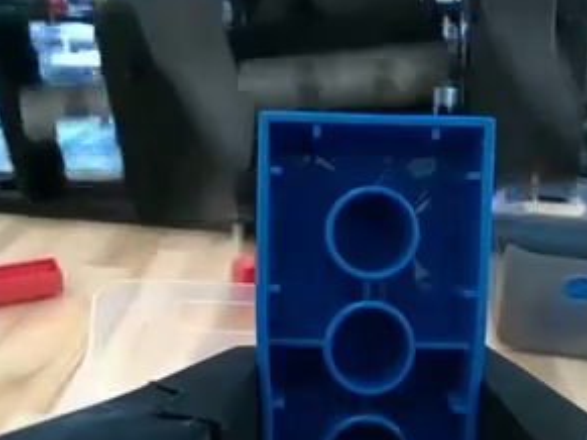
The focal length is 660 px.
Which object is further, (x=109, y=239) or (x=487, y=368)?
(x=109, y=239)

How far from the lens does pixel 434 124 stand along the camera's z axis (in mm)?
94

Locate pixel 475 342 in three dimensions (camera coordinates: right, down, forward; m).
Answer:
(0.026, 0.017, 0.091)

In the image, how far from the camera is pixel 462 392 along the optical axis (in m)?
0.090

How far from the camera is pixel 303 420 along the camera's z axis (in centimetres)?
9.6

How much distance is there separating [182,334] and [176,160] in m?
0.355

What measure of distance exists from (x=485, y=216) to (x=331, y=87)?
0.304 ft

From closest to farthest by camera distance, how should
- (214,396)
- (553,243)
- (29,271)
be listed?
1. (214,396)
2. (29,271)
3. (553,243)

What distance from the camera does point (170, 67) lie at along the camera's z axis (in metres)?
0.153

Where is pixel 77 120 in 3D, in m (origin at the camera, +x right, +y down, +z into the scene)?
(-0.057, -0.026, 0.176)

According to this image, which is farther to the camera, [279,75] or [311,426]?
[279,75]

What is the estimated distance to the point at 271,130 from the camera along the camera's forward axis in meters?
0.096

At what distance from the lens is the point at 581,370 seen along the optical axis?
47.3cm

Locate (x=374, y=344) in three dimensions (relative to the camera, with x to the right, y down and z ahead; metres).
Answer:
(0.012, 0.018, 0.095)

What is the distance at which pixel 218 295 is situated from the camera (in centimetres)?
55.5

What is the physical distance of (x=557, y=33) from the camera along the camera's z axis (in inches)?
6.24

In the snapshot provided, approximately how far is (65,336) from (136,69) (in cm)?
37.5

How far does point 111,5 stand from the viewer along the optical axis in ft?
0.498

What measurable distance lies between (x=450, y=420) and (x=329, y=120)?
0.046 meters

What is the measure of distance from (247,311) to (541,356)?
0.760 ft

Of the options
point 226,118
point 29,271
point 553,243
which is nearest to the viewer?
point 226,118

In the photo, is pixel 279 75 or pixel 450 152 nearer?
pixel 450 152

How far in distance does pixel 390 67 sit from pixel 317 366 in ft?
0.347
